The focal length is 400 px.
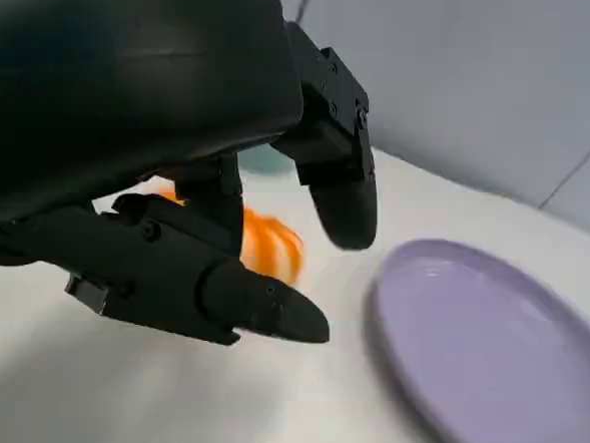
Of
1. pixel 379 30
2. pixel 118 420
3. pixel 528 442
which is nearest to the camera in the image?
pixel 118 420

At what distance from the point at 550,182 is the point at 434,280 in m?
0.32

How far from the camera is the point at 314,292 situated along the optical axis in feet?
0.86

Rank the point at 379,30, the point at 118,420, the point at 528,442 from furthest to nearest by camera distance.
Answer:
the point at 379,30 > the point at 528,442 > the point at 118,420

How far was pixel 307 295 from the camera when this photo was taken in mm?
259

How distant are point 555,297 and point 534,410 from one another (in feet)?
0.37

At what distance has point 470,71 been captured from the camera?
46.6 centimetres

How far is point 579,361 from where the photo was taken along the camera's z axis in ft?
0.89

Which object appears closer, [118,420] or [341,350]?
[118,420]

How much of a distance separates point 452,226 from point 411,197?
50 millimetres

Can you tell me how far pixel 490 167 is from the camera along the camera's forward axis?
519 mm

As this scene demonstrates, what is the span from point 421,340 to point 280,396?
101 mm

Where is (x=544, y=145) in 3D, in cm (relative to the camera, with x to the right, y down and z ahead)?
(31.4, -9.6, 48.3)

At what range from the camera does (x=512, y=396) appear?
23.4cm

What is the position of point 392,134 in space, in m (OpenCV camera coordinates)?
(0.130, -0.117, 0.527)

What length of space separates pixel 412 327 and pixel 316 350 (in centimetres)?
7.0

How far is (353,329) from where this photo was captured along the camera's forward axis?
248 millimetres

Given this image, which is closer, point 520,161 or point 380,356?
point 380,356

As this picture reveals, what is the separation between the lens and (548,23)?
0.42 m

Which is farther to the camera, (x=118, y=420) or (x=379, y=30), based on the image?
(x=379, y=30)

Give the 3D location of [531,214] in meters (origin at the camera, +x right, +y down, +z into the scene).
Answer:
(0.286, -0.008, 0.465)

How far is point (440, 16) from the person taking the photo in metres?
0.45

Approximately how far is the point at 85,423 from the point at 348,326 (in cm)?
14.8
